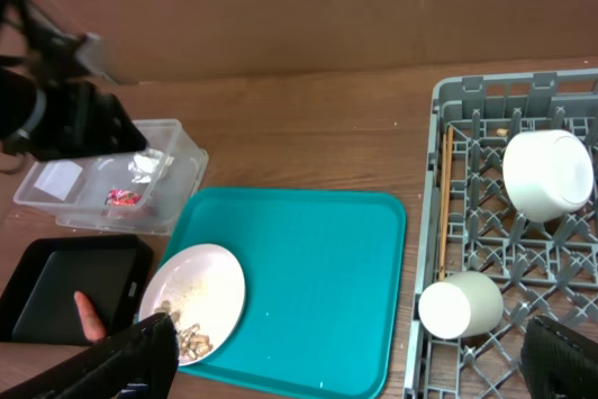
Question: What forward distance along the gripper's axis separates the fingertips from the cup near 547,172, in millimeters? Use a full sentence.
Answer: The along-axis distance from the fingertips to the cup near 547,172 works out to 321 millimeters.

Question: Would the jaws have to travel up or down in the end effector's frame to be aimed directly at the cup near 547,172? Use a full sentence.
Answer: For pointing at the cup near 547,172, the required vertical shift in the gripper frame is down.

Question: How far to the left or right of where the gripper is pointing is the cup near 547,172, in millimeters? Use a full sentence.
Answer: For the fingers to line up with the cup near 547,172, the hand should shift 226 millimeters to the right.

